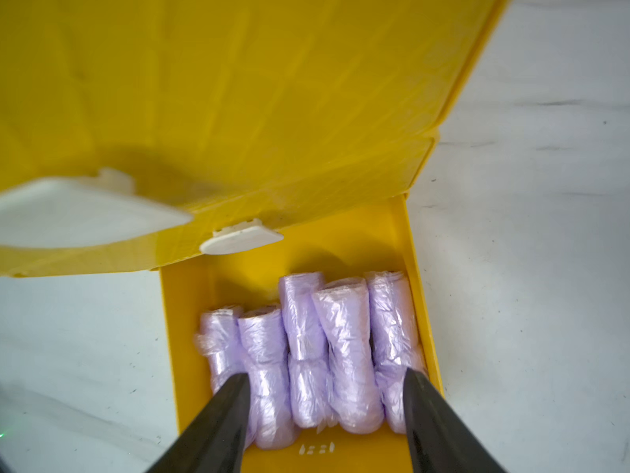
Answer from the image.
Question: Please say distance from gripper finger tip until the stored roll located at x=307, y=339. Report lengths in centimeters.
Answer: 11.4

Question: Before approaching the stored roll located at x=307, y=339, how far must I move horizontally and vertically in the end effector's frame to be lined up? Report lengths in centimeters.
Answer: 1.6 left and 7.1 down

